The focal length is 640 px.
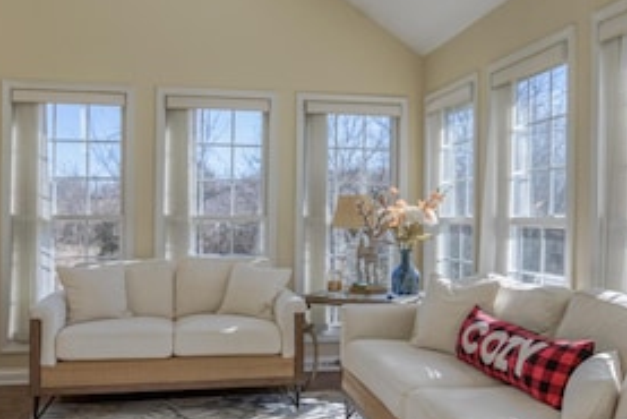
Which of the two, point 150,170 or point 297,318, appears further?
point 150,170

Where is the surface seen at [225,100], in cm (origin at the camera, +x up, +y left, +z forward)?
(85, 69, 510)

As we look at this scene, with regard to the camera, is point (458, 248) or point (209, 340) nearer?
point (209, 340)

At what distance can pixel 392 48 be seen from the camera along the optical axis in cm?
531

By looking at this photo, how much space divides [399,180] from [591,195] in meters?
2.31

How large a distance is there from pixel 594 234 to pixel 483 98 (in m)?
1.48

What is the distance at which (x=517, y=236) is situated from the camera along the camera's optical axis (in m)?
3.99

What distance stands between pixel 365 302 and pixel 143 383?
1504 millimetres

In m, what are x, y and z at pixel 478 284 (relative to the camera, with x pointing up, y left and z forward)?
(-0.41, -0.91, 3.52)

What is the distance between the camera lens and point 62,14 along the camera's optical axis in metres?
4.88

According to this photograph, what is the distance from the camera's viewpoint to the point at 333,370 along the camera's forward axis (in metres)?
5.19

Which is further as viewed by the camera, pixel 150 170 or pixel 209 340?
pixel 150 170

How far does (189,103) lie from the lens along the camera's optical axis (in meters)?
5.04

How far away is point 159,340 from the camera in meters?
4.04

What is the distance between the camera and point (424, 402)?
2561 millimetres

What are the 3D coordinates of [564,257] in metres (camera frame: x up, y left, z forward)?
(-0.25, -1.34, 3.40)

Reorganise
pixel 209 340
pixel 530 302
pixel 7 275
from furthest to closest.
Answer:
pixel 7 275
pixel 209 340
pixel 530 302

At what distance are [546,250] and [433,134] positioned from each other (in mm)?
1752

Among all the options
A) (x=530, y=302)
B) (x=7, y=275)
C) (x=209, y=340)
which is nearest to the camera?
(x=530, y=302)

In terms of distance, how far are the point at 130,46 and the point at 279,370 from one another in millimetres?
2688

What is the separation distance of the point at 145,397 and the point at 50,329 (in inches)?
34.1

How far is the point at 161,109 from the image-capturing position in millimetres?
4990

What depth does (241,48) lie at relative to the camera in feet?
16.8
